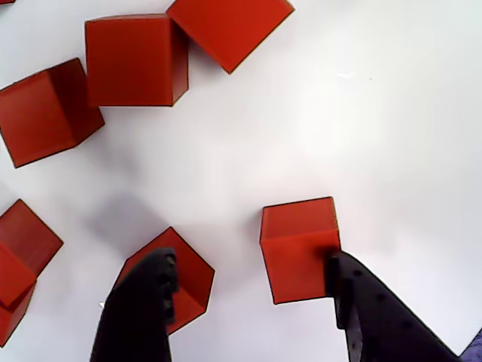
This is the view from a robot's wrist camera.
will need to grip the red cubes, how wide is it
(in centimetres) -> 2.1 cm
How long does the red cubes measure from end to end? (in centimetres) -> 3.0 cm
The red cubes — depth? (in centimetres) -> 11.1 cm
